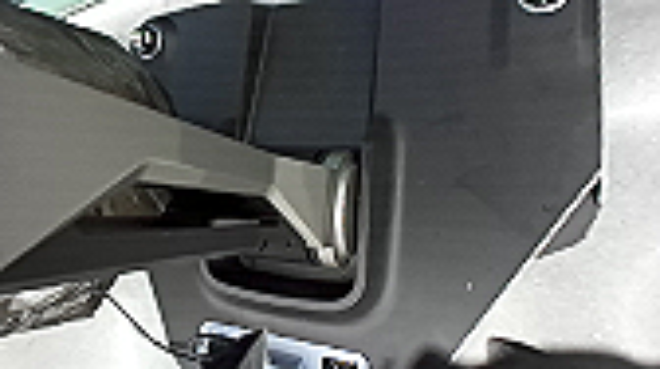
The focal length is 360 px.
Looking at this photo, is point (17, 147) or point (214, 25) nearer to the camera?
point (17, 147)

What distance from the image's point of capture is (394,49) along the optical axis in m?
0.409

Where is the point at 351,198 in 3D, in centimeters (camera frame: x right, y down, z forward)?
(2.4, 1.5, 38.0)

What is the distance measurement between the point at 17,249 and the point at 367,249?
306 mm

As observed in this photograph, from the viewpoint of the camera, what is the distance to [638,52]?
0.570 metres

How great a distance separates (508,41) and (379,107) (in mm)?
152

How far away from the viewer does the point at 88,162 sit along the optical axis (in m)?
0.142

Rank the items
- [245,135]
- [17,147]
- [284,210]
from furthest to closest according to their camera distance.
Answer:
[245,135] > [284,210] > [17,147]

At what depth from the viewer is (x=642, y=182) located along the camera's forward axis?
0.578m

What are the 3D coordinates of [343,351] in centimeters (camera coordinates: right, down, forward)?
(1.6, 18.3, 38.7)

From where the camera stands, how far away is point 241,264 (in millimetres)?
494

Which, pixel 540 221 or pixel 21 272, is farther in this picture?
pixel 540 221

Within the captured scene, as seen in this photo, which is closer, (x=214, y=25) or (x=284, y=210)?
(x=284, y=210)

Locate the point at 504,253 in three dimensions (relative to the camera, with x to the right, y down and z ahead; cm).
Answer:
(17.7, 7.0, 35.8)

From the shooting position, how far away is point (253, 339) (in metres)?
0.117

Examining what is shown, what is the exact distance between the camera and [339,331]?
395 millimetres

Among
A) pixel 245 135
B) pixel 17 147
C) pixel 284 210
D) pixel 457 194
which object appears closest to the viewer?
pixel 17 147

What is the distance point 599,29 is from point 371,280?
341 millimetres

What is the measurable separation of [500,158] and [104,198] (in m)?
0.354

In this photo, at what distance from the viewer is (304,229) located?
12.06 inches

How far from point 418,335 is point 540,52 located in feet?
1.048

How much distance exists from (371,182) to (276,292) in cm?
18.1

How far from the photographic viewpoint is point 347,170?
1.221ft
